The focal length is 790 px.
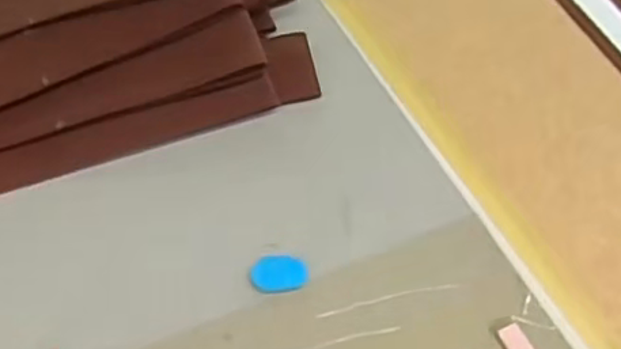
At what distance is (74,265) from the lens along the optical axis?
1.090ft

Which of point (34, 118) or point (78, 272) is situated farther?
point (34, 118)

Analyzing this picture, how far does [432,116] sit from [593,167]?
3.28 inches

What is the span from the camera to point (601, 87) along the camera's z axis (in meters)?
0.406

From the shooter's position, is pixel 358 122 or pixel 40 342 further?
pixel 358 122

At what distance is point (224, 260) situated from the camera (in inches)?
13.46

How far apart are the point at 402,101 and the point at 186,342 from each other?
164 millimetres

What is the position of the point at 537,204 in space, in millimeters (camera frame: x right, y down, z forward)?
(107, 14, 365)

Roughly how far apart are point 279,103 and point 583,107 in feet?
0.516

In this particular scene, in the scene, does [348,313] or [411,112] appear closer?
[348,313]

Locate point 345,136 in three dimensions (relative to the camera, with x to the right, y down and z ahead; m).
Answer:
(0.017, -0.019, 0.385)

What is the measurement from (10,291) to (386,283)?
153mm

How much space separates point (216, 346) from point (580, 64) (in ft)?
0.800

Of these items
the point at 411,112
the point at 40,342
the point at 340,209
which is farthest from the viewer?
the point at 411,112

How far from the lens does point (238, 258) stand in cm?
34.3

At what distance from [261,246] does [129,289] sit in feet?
0.190

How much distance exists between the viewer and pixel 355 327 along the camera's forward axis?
32.8cm

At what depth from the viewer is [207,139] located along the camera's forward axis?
37.5 centimetres

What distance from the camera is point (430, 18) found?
43.9cm

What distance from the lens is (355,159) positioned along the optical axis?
1.233ft

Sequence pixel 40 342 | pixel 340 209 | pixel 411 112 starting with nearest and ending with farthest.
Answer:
pixel 40 342, pixel 340 209, pixel 411 112

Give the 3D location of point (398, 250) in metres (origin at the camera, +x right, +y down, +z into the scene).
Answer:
(0.040, 0.034, 0.348)

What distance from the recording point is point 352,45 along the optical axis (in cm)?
42.3
